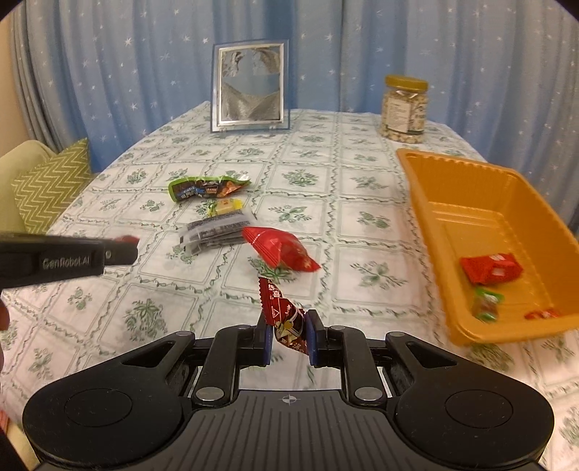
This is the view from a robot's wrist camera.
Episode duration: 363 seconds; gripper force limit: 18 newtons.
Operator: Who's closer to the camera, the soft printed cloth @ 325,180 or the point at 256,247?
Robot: That would be the point at 256,247.
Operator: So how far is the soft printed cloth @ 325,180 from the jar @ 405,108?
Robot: Close to 269 millimetres.
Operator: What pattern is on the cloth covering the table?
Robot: Small leafy, floral sprigs on white.
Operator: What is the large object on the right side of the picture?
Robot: It is an orange-yellow bowl with a few small wrapped items inside.
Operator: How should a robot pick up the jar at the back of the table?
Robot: Grip its sides gently but firmly, keeping it upright.
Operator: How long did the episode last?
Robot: The episode lasted 363 seconds.
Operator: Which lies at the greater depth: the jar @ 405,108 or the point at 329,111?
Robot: That would be the point at 329,111.
